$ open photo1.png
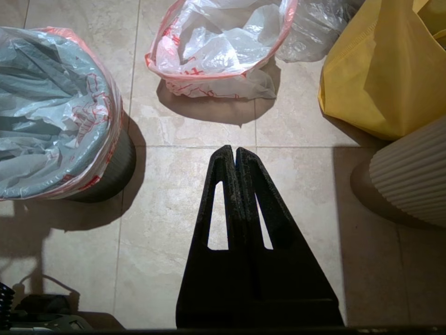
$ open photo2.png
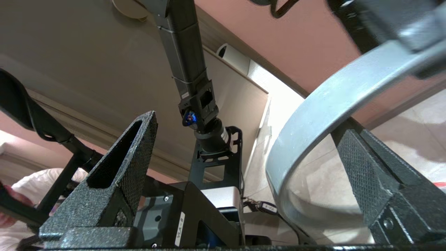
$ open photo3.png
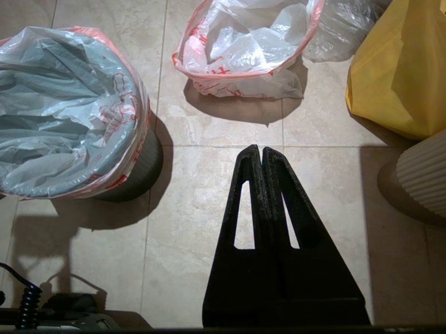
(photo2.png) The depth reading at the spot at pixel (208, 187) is 57.4 cm.
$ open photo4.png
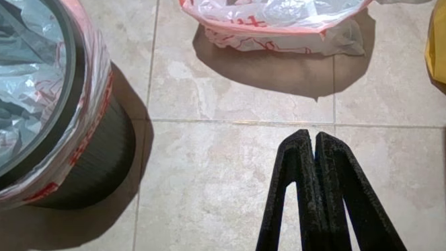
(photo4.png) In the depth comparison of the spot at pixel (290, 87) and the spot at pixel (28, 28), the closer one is the spot at pixel (28, 28).
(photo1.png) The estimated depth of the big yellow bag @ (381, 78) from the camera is 57.0 cm.
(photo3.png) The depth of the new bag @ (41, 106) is 55.8 cm.
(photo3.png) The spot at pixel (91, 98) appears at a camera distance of 59.0 cm.
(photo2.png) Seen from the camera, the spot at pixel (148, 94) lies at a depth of 103.7 cm.
